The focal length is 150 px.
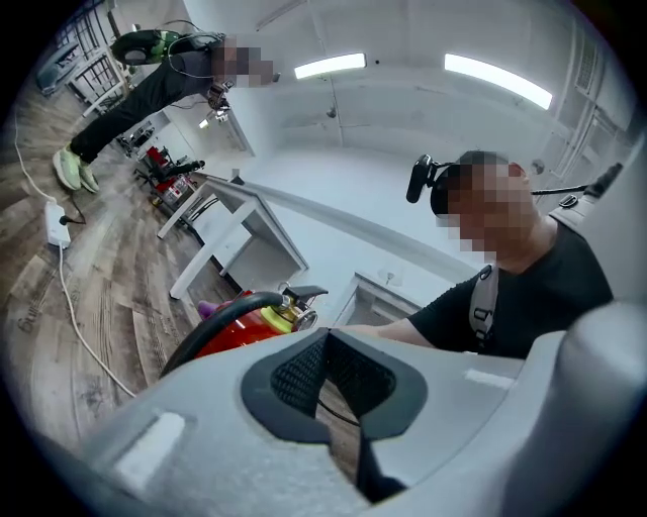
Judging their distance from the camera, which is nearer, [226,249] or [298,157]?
[226,249]

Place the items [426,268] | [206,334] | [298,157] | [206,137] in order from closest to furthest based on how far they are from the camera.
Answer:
[206,334]
[426,268]
[298,157]
[206,137]

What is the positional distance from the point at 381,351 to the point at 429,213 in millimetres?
1796

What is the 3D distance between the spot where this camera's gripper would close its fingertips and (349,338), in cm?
2.1

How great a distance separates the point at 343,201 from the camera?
1741 millimetres

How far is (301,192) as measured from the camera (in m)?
1.999

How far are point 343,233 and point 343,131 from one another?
2.038 m

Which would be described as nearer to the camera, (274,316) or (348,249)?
(274,316)

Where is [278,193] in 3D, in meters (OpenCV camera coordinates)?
(-0.718, -0.967, 2.212)

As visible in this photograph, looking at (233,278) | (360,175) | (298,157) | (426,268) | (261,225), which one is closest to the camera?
(261,225)

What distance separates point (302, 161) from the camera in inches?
97.40

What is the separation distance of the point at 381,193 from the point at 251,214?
4.775 feet

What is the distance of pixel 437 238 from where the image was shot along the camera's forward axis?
1258mm

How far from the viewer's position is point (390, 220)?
146.7cm

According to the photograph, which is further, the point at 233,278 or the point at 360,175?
the point at 360,175

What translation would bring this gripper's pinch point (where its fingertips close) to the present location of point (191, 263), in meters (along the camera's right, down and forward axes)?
(-0.696, -0.016, 0.532)

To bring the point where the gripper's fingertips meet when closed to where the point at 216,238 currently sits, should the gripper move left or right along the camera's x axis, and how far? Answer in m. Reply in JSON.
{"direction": "left", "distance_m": 0.562}

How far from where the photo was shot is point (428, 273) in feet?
4.079

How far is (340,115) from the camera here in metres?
2.045

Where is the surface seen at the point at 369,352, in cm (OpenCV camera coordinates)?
(2.4, 5.2, 7.2)

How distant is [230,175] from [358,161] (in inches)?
108.21

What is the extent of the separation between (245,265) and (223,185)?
104.4 centimetres

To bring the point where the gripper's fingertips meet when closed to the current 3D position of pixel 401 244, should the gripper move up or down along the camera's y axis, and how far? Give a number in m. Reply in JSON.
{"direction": "up", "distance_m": 0.163}

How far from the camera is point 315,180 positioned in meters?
2.075

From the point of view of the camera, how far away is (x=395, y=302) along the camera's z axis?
711mm

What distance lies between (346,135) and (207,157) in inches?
194.69

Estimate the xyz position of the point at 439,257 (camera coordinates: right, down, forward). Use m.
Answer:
(1.061, 0.021, 1.231)
